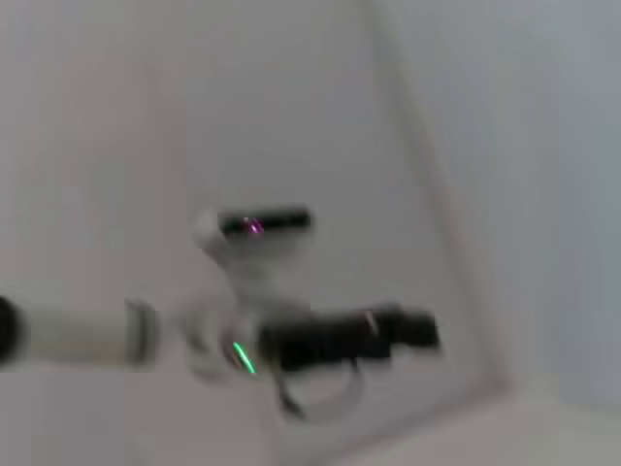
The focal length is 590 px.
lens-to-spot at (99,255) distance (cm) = 63.4
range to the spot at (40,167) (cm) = 62.2
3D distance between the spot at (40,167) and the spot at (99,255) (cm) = 11.0
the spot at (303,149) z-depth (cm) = 70.0
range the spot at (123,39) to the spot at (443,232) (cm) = 43.8
